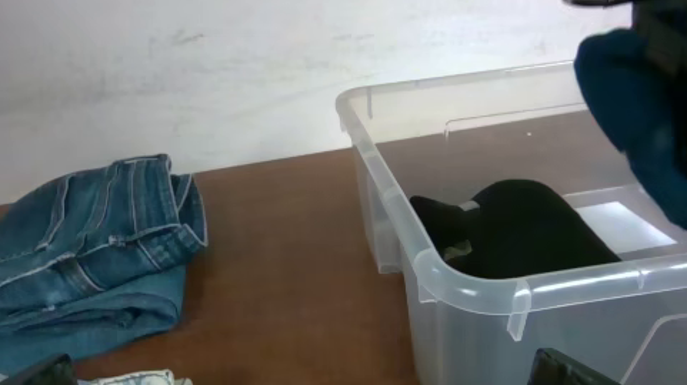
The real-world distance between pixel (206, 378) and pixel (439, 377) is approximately 16.5 cm.
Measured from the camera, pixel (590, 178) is 47.1 cm away.
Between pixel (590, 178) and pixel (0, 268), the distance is 53.7 cm.
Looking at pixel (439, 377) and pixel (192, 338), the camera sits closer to pixel (439, 377).
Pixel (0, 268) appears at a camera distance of 35.0 cm.
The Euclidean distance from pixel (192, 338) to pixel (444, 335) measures 21.4 cm.
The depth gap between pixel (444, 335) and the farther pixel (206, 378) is 10.2 cm.
